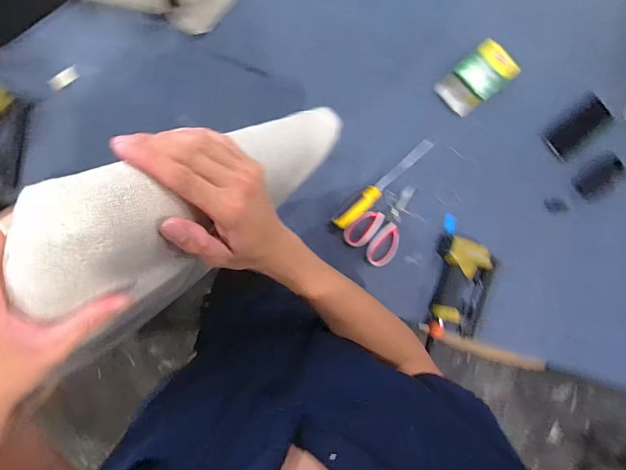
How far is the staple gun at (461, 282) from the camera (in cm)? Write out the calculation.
Endpoints: (450, 214), (429, 351)
Real span: about 29.3 cm
Span in the image = sqrt((450 - 429)^2 + (351 - 214)^2) = 139 px
Focal length: about 360 px
Distance from the camera = focal length * real span / span in the image = 360 * 29.3 / 139 = 75.9 cm
